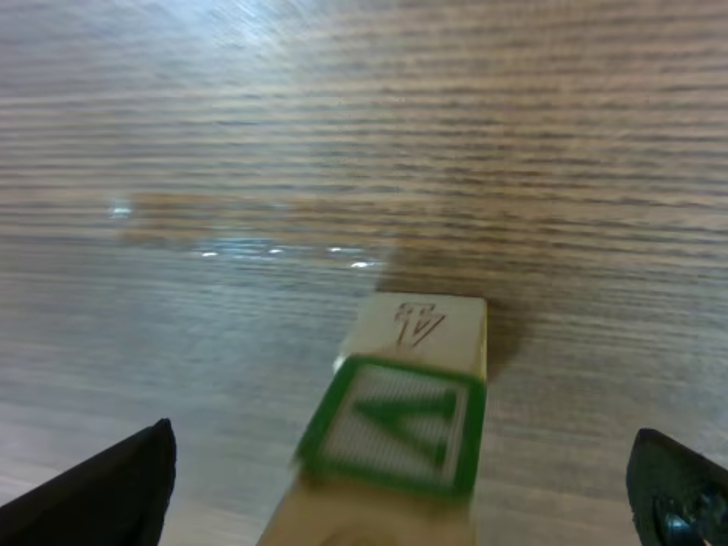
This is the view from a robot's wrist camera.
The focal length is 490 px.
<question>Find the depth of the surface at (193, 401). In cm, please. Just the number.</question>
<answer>17.8</answer>
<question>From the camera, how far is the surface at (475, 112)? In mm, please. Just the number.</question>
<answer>102</answer>
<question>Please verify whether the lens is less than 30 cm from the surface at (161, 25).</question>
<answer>yes</answer>
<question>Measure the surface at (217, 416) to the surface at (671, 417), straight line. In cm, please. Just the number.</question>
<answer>14.4</answer>
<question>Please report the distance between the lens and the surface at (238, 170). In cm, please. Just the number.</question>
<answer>12.8</answer>
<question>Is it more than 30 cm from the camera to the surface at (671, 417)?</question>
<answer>no</answer>
